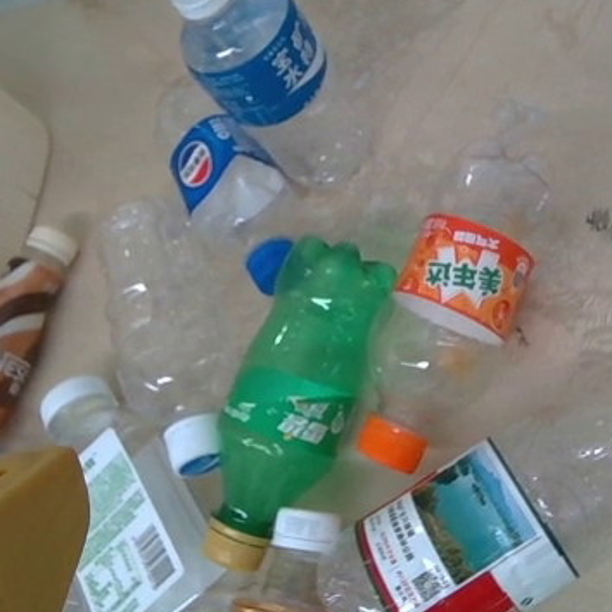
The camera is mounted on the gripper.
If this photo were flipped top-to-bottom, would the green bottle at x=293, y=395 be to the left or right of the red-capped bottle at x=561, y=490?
left
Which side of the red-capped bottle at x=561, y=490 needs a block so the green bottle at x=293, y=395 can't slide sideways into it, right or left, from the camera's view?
left
